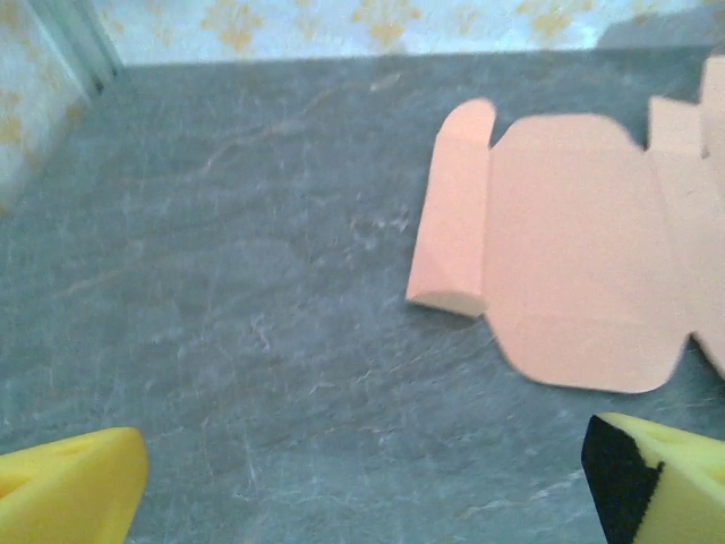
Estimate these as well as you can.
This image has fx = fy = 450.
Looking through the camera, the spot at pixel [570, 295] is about 24.1 cm away.
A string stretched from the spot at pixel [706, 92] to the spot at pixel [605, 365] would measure 23.7 cm.
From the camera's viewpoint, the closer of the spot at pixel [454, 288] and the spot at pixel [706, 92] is the spot at pixel [454, 288].
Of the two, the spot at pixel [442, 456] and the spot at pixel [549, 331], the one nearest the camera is the spot at pixel [442, 456].
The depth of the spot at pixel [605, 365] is 21.5 cm.
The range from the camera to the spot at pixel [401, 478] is 19.4 cm.
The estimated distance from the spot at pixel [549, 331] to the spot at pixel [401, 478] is 10.6 cm.
